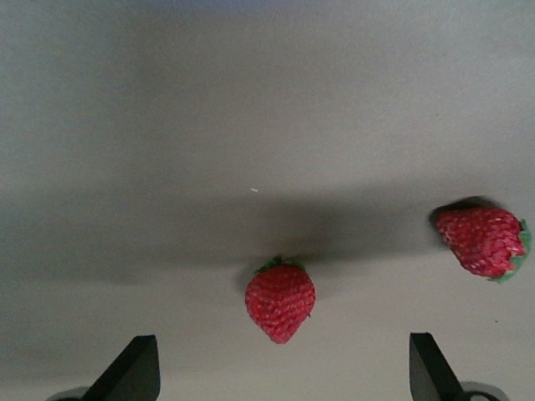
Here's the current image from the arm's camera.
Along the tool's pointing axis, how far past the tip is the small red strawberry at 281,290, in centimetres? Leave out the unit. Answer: 2.5
